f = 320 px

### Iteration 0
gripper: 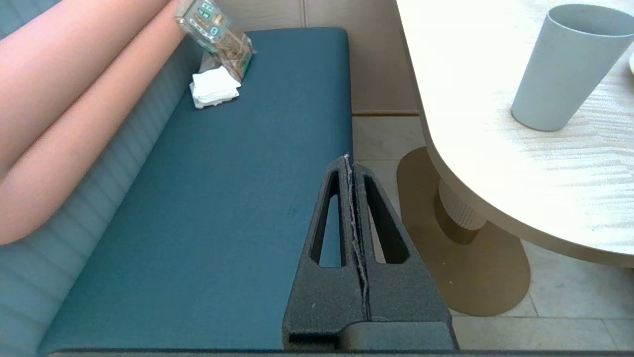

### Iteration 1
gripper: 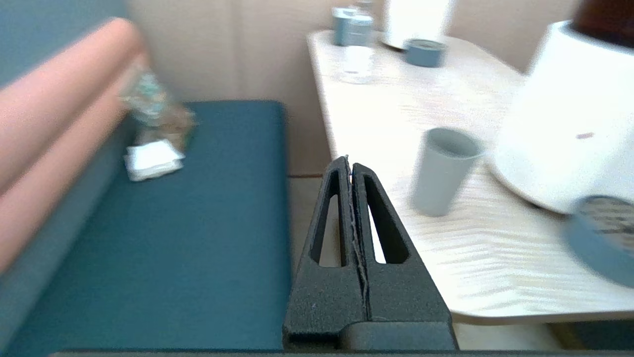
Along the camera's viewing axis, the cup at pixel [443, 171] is 41.8 cm out.
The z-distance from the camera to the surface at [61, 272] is 77.0 cm.
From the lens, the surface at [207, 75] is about 147.6 cm away.
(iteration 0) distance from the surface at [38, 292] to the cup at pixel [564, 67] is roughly 88.0 cm
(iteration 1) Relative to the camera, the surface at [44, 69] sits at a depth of 74.1 cm.
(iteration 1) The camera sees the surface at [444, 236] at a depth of 45.1 cm.
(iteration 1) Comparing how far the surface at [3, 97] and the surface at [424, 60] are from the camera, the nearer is the surface at [3, 97].
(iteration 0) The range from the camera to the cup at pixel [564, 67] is 30.7 cm.
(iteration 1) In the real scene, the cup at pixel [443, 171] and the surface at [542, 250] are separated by 18.2 cm, point to point.
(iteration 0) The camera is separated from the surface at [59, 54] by 57.2 cm.
